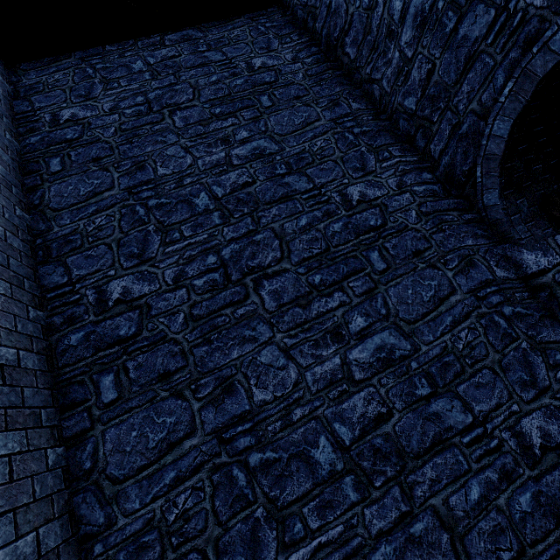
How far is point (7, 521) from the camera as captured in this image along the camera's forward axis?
1965mm

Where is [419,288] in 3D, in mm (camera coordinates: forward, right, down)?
(3572, 1781, 106)

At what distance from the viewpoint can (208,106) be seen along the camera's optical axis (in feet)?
15.9

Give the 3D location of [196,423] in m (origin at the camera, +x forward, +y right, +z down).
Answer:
(2.87, -0.86, 1.47)

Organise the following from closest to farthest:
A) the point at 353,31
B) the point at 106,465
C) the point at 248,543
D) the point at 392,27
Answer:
the point at 248,543 < the point at 106,465 < the point at 392,27 < the point at 353,31

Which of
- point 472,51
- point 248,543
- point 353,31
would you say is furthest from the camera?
point 353,31

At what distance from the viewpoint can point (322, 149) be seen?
452cm

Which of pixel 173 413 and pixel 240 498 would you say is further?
pixel 173 413

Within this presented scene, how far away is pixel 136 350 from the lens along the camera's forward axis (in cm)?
315

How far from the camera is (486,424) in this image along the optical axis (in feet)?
9.68

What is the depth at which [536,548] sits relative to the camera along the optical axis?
255 cm

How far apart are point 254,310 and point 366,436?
5.89 feet

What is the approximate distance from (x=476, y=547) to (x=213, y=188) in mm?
4930

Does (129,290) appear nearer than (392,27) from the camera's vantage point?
Yes

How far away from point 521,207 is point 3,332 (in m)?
6.06

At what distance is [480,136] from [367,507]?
4536mm

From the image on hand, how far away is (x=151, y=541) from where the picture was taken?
97.7 inches

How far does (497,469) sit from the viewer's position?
9.16 feet

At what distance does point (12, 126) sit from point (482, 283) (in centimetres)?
730

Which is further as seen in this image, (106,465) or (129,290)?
(129,290)

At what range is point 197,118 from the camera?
472cm

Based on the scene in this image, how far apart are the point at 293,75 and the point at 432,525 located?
22.2ft

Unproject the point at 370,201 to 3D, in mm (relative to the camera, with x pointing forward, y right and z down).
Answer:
(4113, 1330, -1150)
